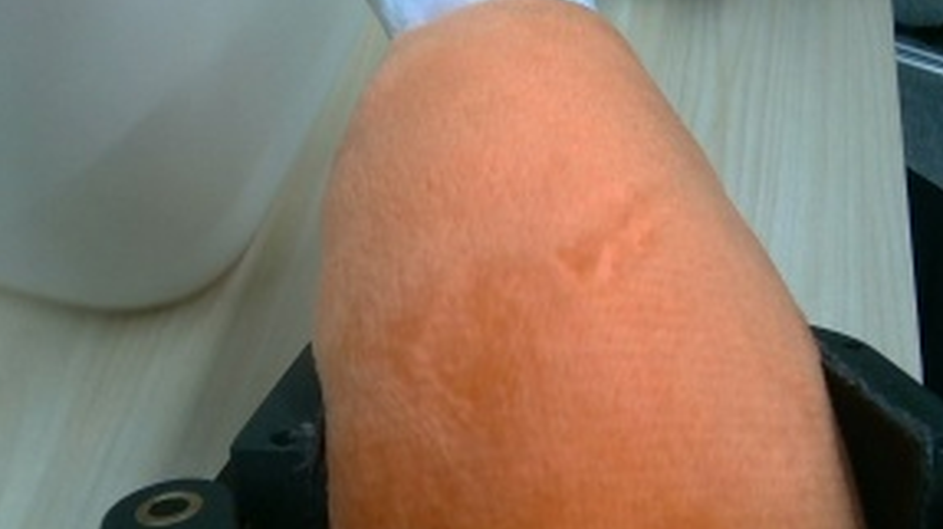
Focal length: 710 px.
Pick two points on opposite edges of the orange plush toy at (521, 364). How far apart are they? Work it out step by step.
Real size ≈ 5.4 cm
Endpoints: (325, 376), (813, 348)
Size in pixels = √((813 − 325)² + (376 − 348)²) = 489 px
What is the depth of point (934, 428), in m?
0.07
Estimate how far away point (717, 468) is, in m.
0.07
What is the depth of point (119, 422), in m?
0.17
